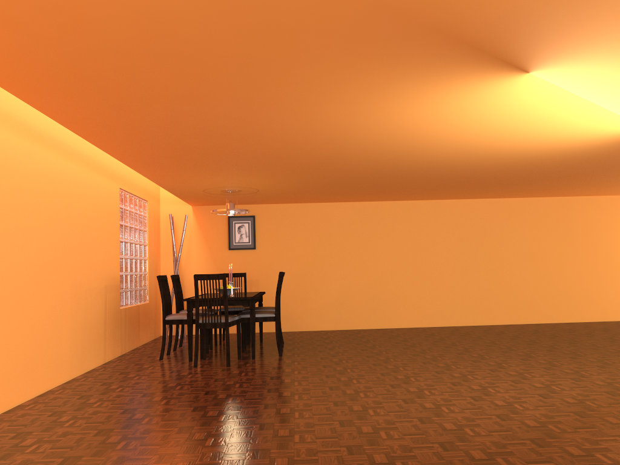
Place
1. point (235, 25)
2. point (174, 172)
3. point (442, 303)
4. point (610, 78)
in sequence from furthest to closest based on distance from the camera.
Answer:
point (442, 303), point (174, 172), point (610, 78), point (235, 25)

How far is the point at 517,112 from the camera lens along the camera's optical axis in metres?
3.21

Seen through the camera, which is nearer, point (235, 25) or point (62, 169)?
point (235, 25)

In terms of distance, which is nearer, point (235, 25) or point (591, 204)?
point (235, 25)

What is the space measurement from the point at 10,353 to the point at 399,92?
282 cm

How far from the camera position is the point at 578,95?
2.93m

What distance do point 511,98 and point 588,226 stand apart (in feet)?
17.2

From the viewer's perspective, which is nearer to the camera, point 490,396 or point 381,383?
point 490,396

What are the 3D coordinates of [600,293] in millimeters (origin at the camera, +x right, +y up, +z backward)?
(3949, -828, -7304)

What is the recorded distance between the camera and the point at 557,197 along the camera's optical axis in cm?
738

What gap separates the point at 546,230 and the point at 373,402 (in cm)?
510

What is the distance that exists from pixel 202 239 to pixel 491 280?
3.94 meters

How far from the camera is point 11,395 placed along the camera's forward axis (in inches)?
132

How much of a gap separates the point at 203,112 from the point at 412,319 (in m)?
4.97

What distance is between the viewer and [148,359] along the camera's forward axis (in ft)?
16.8

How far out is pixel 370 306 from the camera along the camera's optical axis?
7.20 metres

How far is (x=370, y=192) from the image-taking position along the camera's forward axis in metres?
6.45

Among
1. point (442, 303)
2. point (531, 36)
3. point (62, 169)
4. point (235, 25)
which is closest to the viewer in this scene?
point (235, 25)

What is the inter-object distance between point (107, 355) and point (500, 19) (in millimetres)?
4486

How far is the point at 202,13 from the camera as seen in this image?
1874 mm

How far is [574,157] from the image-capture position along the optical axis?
462cm

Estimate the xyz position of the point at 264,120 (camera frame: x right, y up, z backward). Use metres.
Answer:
(-0.28, 0.67, -3.24)

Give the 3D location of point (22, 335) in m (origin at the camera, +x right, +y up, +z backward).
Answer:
(-1.88, -0.67, -3.50)
